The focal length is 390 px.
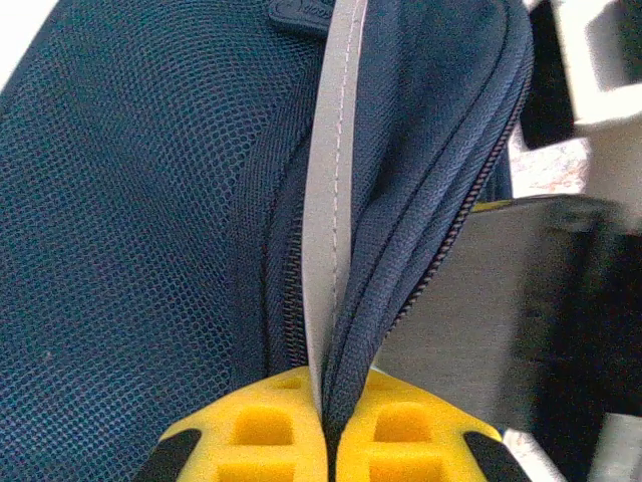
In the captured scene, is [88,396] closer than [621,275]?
No

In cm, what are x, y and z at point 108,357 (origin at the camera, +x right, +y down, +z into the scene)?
(-7.1, 4.0, 13.2)

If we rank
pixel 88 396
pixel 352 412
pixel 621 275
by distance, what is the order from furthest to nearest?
pixel 88 396
pixel 621 275
pixel 352 412

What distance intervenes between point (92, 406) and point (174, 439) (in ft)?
0.293

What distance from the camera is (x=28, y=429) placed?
0.128 meters

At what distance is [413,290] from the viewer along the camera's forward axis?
7.9cm

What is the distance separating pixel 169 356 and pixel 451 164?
0.110 m

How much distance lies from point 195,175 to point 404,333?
88mm

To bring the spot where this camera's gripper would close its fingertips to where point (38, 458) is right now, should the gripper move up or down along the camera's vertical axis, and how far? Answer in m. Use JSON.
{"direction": "down", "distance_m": 0.036}

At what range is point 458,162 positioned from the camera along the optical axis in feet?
0.264

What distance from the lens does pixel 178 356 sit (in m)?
0.134

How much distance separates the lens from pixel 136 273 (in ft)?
0.455

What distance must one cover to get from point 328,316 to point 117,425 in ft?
0.313

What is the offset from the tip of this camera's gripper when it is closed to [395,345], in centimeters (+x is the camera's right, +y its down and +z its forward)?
(2.0, -0.5, 1.6)

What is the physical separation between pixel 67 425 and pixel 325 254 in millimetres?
112

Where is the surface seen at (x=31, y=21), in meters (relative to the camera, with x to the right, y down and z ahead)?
(-0.135, -0.103, 0.183)

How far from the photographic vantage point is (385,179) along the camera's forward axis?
0.087 m

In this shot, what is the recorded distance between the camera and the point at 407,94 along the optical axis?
3.80 inches

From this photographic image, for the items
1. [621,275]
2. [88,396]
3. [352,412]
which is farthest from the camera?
[88,396]

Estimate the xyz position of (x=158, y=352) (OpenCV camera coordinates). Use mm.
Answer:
(-55, 38, 134)

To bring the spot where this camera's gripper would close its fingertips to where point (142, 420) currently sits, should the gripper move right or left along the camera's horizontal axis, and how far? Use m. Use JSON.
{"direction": "left", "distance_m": 0.061}

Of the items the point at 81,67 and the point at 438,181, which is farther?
the point at 81,67

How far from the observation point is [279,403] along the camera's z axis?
0.072 m

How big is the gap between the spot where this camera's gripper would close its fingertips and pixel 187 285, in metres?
0.069

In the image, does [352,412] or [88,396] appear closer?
[352,412]

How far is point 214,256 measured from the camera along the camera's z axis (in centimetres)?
13.5
